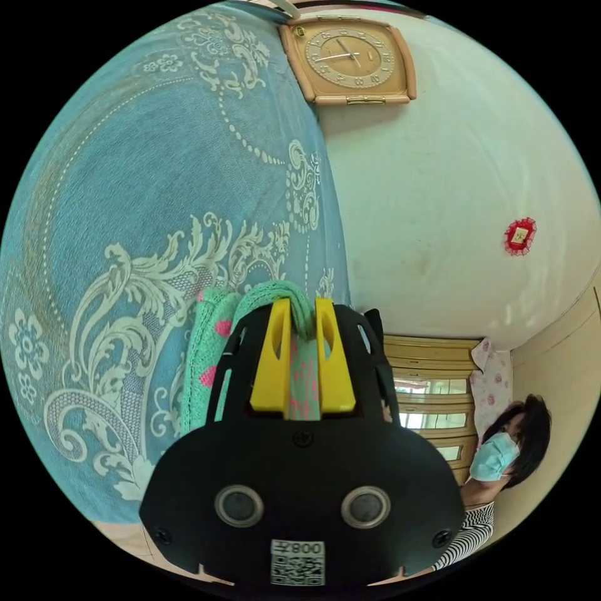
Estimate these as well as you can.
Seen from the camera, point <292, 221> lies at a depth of 0.361m.
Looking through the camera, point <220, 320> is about 0.156m away.
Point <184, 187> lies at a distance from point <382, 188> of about 0.831m.
